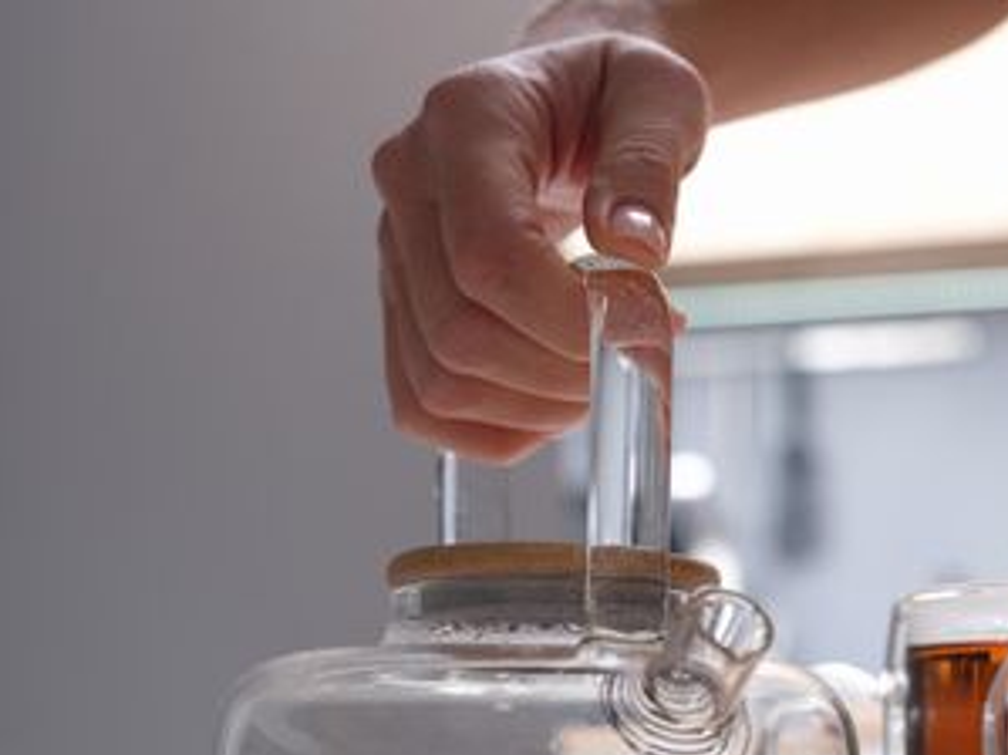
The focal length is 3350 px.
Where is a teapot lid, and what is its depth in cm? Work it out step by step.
Location: (547, 564)
Opposite edges: (392, 561), (716, 571)
Apparent size = √((716 - 392)² + (571 - 561)²) = 324 px
True size ≈ 7.1 cm
Depth = focal length · true size / apparent size = 3350 · 7.1 / 324 = 73.4 cm
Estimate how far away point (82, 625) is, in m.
1.047
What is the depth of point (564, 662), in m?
0.723
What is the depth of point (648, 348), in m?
0.741
